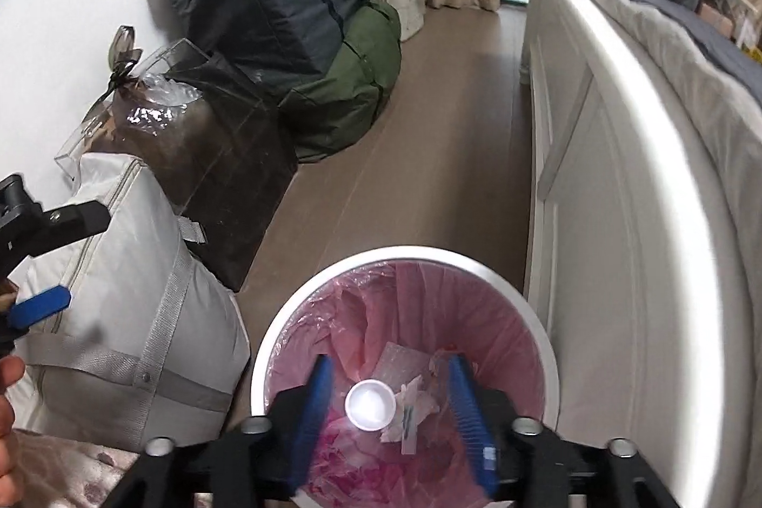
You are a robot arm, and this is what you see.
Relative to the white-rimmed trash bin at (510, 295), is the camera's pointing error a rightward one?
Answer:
no
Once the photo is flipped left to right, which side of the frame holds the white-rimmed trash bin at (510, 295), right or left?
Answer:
left
